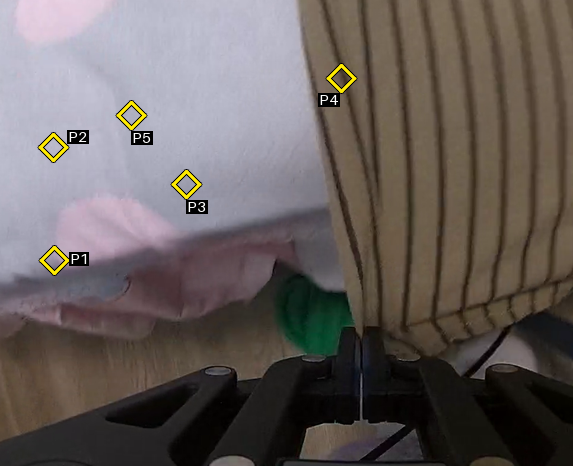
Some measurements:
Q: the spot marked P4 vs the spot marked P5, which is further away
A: The spot marked P5.
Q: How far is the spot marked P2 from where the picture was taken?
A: 194 millimetres.
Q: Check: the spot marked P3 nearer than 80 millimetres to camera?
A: No.
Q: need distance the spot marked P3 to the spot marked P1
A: 84 millimetres.
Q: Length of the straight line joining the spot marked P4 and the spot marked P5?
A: 98 millimetres.
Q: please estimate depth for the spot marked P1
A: 198 millimetres.
